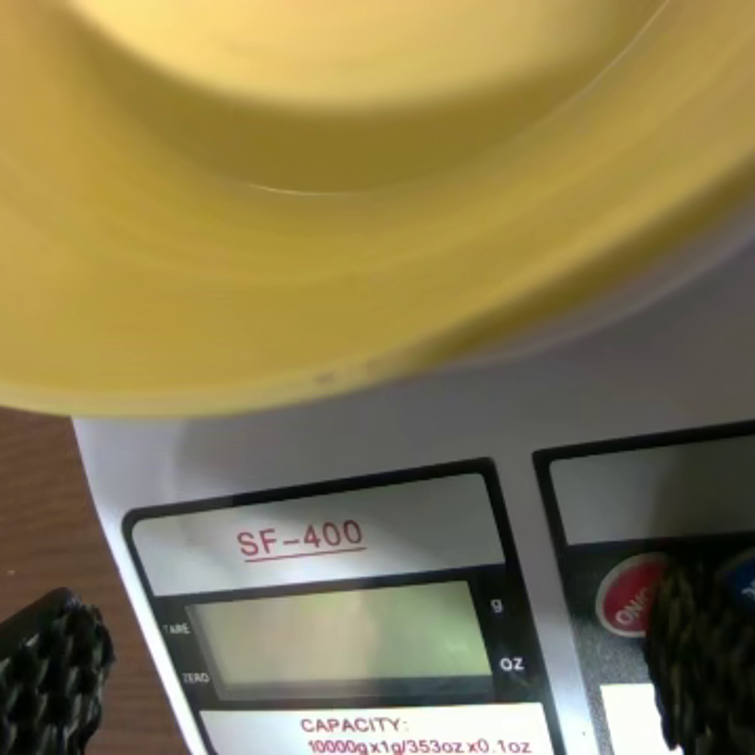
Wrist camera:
What is the distance that the fingertips are from the blank display at (349, 642)? 2.1 centimetres
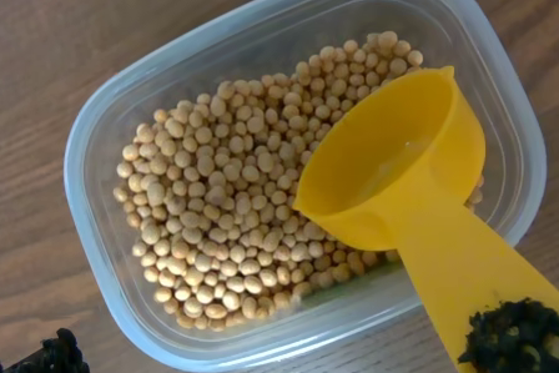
What is the distance that the fingertips are from the yellow scoop at (392, 160)? 8.2 centimetres
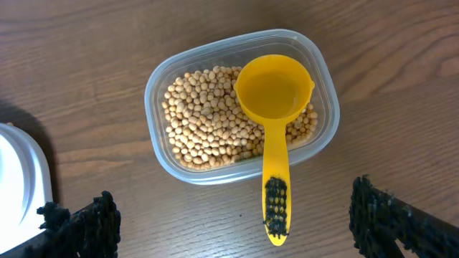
What is the distance that the fingertips are from the empty yellow scoop at (272, 107)? 12.9 centimetres
